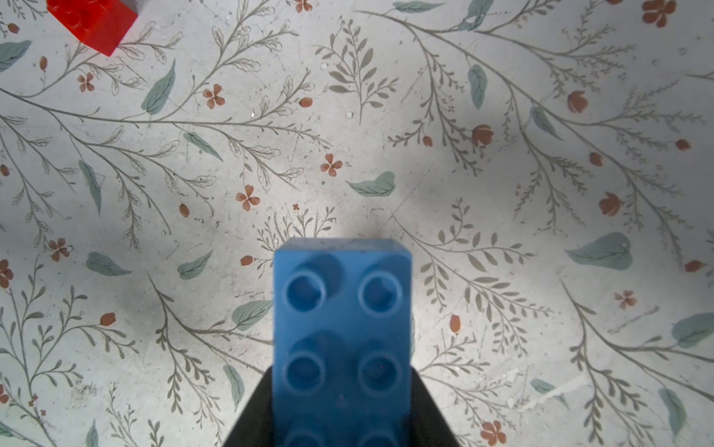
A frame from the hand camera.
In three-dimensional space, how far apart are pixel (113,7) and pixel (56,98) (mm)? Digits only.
70
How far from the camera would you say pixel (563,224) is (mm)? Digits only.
180
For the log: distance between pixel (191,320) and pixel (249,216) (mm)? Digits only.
71
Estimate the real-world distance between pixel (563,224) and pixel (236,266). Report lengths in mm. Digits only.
189
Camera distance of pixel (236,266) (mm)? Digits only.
193
